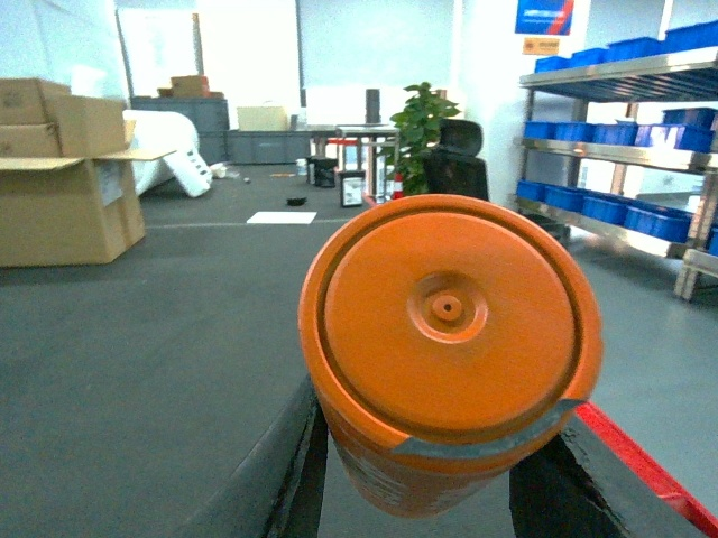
Of the orange cap at <449, 337> and the spot at <158, 426>, the one farther from the camera is the spot at <158, 426>.
The spot at <64, 482> is at a depth of 45.2 centimetres.
By my estimate, the spot at <139, 231> is 127.0 centimetres from the camera.
Along the camera's viewing axis, the spot at <194, 438> is 51.5 centimetres out.
Relative to the camera, the spot at <53, 117> sits at a depth of 102.3 centimetres.
